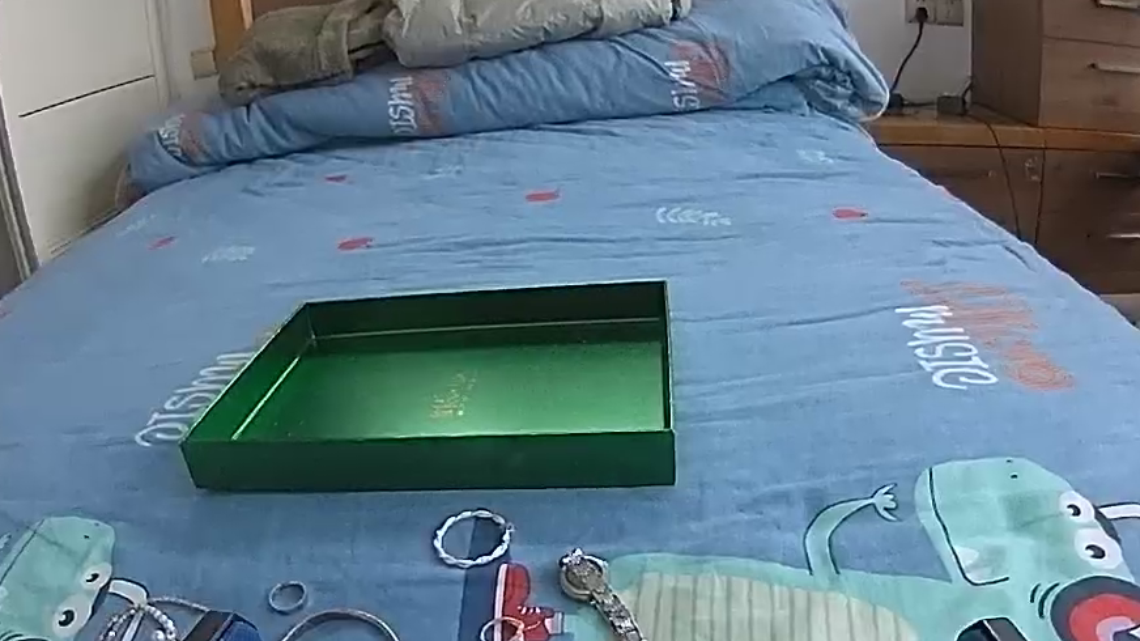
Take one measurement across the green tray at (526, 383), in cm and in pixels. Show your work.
Physical span ~ 31.1 cm
Opposite edges: (215, 400), (669, 382)
Span in the image = sqrt((669 - 215)**2 + (400 - 382)**2) = 454 px
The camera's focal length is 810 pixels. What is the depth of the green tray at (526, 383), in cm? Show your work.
Depth = focal length * physical span / span in the image = 810 * 31.1 / 454 = 55.5 cm
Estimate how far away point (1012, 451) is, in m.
0.428
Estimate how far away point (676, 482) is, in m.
0.437
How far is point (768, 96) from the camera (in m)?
1.497
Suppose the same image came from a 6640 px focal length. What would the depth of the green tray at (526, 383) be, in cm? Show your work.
Depth = focal length * physical span / span in the image = 6640 * 31.1 / 454 = 454.9 cm
